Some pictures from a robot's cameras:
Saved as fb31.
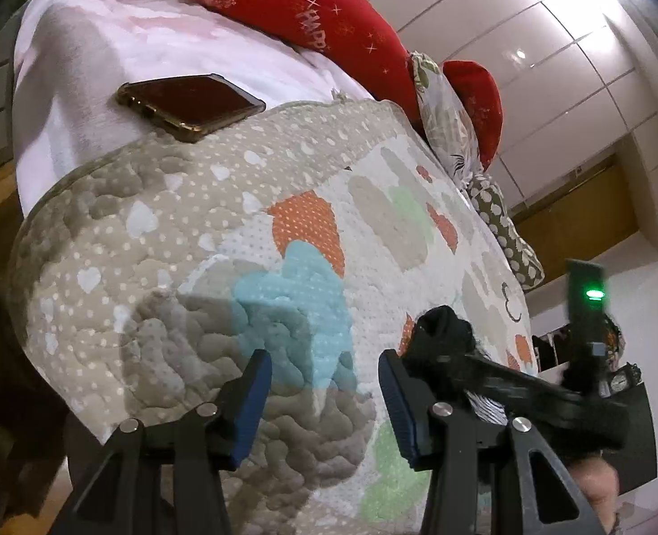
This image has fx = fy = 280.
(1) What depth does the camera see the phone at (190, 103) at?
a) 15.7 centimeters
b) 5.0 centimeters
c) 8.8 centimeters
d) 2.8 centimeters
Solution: a
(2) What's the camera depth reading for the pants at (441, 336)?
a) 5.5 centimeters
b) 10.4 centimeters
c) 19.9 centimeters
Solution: c
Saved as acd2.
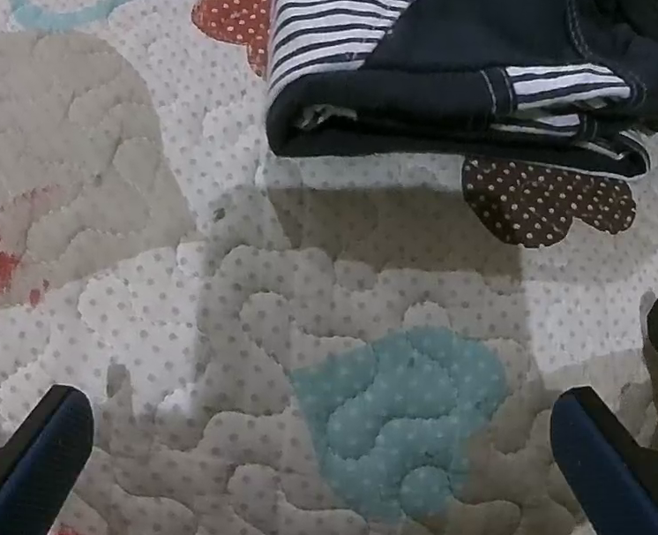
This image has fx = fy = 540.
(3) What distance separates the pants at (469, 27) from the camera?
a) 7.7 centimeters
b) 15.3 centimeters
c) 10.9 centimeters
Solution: b
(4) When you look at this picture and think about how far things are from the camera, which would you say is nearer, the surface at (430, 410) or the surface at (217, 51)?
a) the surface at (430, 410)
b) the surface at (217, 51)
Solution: a
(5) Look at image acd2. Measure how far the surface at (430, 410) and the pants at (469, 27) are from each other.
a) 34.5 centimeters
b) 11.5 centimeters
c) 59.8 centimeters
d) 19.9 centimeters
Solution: b
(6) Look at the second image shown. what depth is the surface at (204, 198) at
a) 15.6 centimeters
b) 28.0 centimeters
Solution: a
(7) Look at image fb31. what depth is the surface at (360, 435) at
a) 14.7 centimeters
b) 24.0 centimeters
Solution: a
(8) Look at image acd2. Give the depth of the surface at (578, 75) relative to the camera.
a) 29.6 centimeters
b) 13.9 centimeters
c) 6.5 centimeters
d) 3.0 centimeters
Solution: b
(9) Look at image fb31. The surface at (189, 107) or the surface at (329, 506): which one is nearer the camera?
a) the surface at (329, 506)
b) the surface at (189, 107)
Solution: a
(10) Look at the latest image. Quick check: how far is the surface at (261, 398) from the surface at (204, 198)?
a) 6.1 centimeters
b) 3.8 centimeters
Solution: a
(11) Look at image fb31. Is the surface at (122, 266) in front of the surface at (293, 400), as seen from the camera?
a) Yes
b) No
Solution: a
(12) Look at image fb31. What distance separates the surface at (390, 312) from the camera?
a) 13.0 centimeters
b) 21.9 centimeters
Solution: b
